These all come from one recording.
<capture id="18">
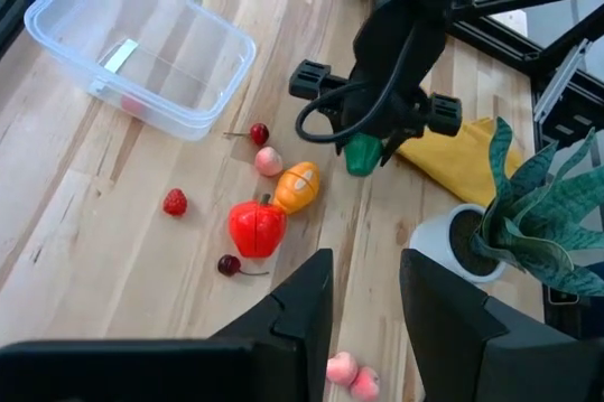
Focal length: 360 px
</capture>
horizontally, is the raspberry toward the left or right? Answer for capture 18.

left

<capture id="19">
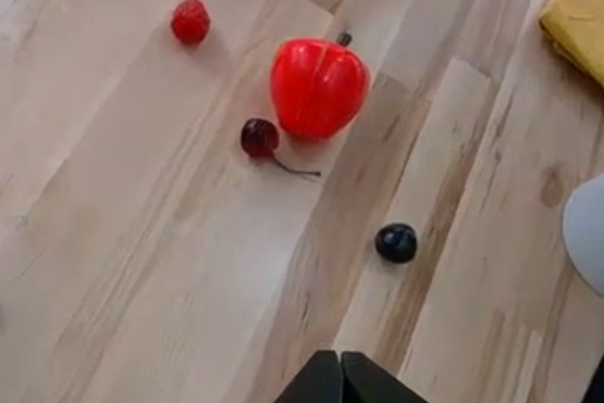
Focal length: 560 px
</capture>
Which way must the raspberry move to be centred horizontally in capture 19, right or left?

right

